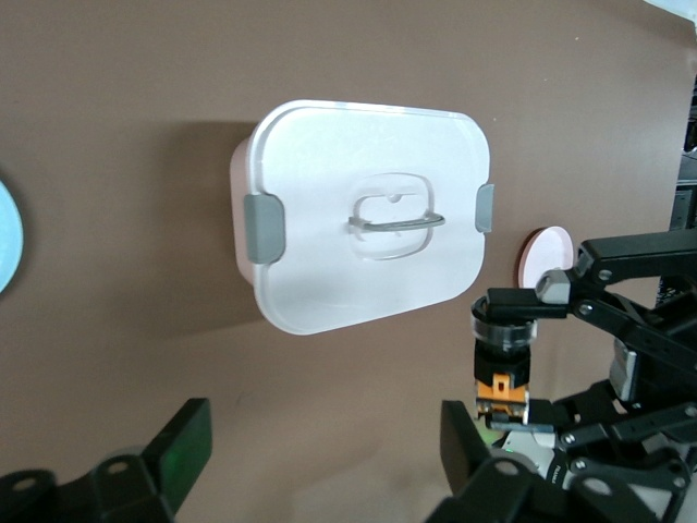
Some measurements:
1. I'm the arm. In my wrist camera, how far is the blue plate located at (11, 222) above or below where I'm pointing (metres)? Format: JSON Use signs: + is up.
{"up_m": 0.083}
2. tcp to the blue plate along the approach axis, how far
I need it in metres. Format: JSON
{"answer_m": 0.246}
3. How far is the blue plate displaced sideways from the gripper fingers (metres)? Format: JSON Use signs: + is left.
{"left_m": 0.317}
